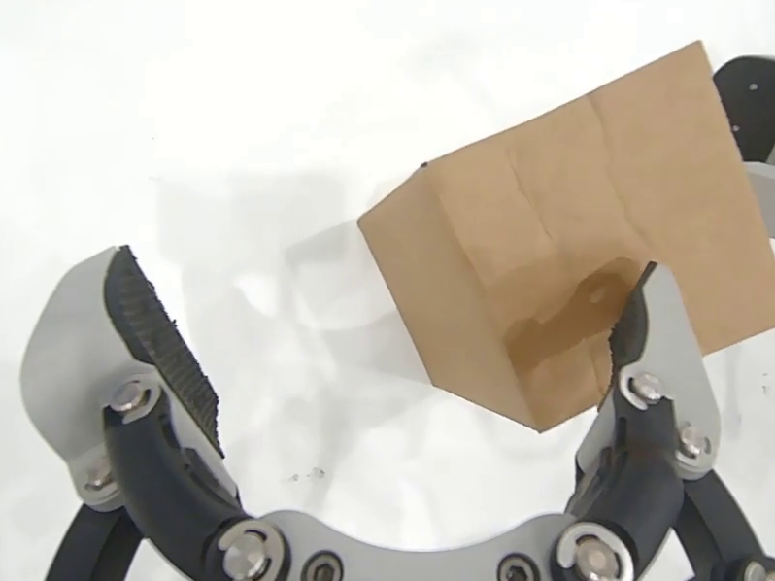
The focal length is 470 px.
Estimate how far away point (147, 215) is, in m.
0.171
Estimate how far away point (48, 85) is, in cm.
16.3
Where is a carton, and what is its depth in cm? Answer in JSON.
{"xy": [590, 196], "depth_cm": 11.6}
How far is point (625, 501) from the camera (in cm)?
6.7
